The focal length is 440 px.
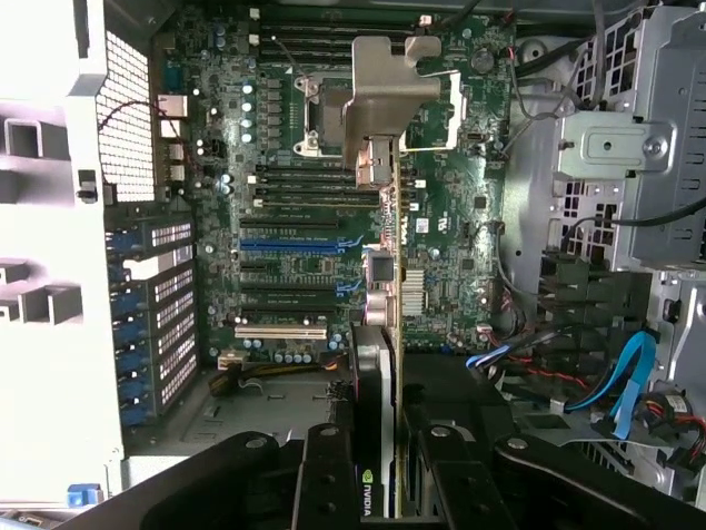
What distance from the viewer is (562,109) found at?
1.317 ft

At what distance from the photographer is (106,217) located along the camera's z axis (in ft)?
0.847

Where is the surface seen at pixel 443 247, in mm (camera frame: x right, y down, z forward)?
(84, -16, 412)

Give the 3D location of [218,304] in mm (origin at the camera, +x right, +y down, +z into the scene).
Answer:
(-127, 37, 413)

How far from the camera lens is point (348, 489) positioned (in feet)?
0.262

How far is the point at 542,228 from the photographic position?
0.423 metres

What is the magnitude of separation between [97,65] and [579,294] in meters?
0.370

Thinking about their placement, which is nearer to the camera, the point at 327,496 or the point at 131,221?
the point at 327,496

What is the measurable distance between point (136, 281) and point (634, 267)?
370mm

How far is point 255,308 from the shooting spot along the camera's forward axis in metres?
0.413

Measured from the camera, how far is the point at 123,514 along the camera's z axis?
74 mm

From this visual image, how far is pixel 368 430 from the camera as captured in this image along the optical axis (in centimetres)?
13.4

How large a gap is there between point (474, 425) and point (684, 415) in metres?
0.150

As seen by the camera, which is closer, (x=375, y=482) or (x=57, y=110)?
(x=375, y=482)

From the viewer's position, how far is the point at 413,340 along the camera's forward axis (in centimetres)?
42.4

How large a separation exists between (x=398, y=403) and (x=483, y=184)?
31.1 cm

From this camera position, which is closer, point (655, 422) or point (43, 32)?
point (655, 422)

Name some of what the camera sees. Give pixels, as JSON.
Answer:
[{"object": "gpu", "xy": [377, 281]}]
